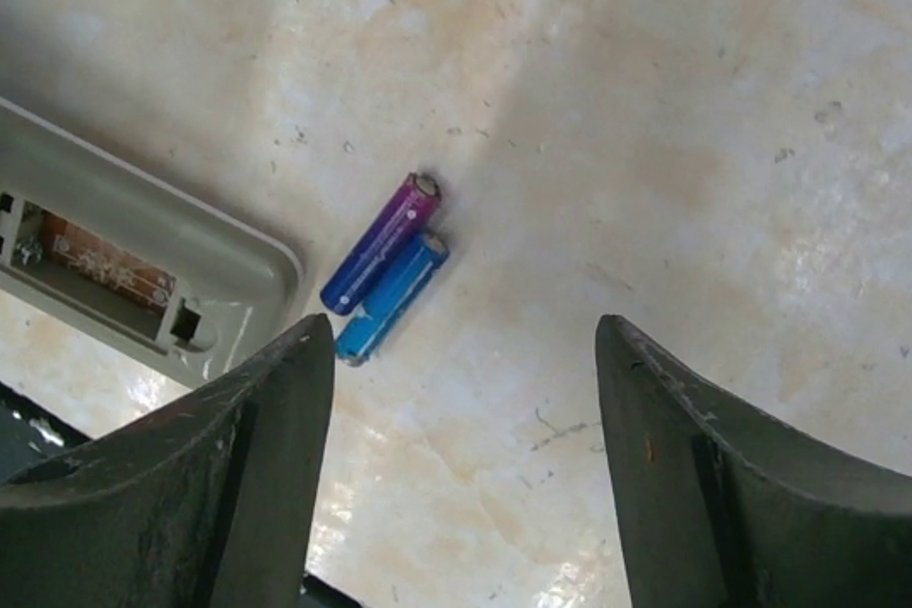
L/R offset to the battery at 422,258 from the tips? 1.1 centimetres left
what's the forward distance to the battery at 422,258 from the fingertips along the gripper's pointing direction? 3.2 centimetres
